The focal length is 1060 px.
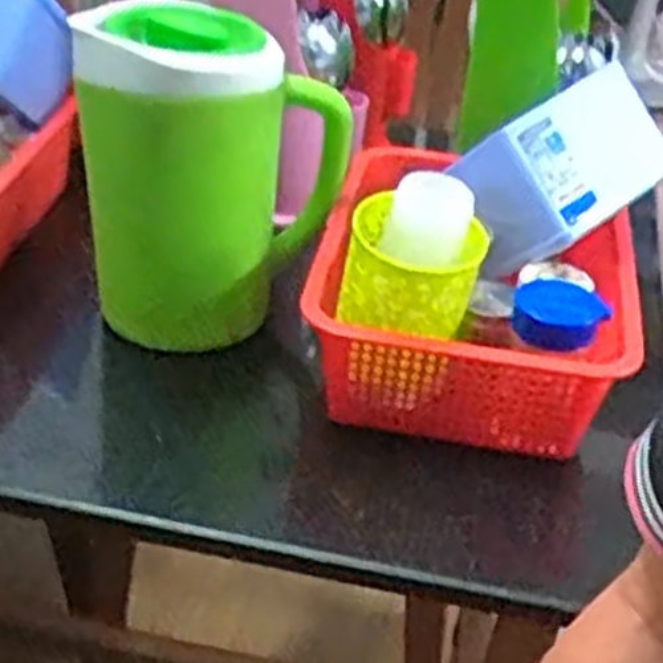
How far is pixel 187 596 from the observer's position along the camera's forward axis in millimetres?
1216

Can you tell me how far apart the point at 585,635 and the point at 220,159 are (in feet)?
1.420

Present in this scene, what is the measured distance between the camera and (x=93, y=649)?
117.7cm

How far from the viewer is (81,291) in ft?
3.261

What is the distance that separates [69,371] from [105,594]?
11.19 inches

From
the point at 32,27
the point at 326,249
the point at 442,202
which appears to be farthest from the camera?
the point at 32,27

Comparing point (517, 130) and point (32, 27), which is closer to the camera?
point (517, 130)

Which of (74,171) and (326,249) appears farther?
(74,171)

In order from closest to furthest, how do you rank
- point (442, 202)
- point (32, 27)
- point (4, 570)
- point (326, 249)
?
point (442, 202), point (326, 249), point (32, 27), point (4, 570)

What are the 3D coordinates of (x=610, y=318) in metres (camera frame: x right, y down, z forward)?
(0.174, -0.007, 0.665)

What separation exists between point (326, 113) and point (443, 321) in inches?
8.14

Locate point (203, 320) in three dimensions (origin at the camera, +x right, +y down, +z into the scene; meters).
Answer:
(-0.092, -0.007, 0.764)

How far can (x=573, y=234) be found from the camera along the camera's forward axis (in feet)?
2.362

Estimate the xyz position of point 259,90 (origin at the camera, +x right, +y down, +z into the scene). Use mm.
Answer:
(-48, -158, 721)

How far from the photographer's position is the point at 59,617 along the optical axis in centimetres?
115.9

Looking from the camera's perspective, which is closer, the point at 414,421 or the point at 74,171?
the point at 414,421

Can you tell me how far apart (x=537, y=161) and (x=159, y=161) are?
24.9cm

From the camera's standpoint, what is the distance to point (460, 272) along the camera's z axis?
2.098ft

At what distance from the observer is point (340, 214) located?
751mm

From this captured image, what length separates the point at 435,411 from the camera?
0.689 meters

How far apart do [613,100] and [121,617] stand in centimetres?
78.1

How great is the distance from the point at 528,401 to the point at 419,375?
0.072 metres

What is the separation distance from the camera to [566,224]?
0.716 metres
